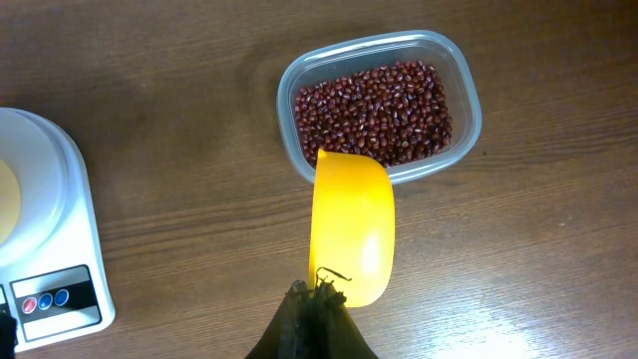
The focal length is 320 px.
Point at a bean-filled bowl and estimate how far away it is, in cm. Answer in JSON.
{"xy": [377, 99], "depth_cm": 29.3}
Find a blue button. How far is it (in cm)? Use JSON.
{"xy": [61, 299], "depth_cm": 28.7}
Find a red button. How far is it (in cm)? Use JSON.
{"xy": [30, 303], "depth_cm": 28.5}
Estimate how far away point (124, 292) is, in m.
0.307
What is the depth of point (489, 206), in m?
0.328
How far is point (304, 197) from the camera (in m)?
0.323
